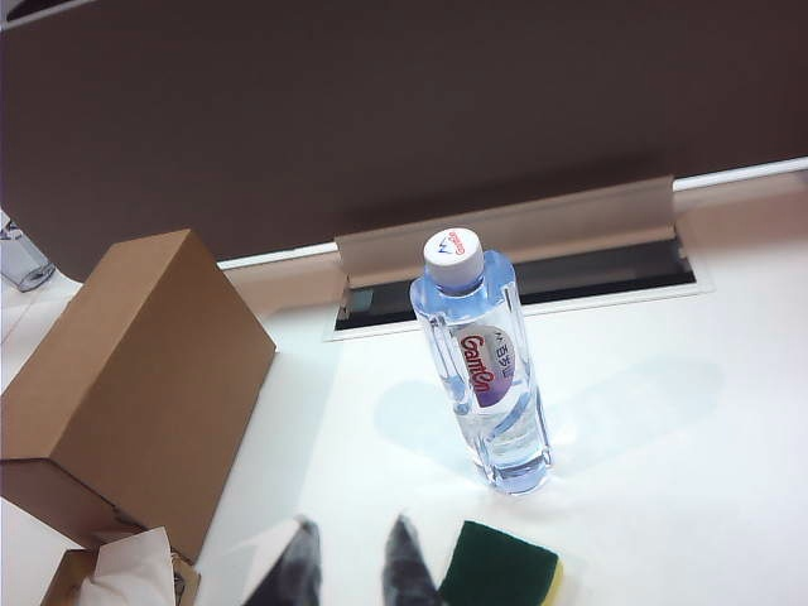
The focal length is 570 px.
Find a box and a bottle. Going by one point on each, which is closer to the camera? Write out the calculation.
Box: pixel (128, 409), depth ~ 42.9 cm
Bottle: pixel (463, 297), depth ~ 31.7 cm
Depths: 31.7 < 42.9
Answer: bottle
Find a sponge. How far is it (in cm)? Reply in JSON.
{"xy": [498, 568], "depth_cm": 38.4}
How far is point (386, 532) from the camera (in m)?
0.455
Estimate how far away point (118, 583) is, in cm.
41.5
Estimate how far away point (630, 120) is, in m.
0.568
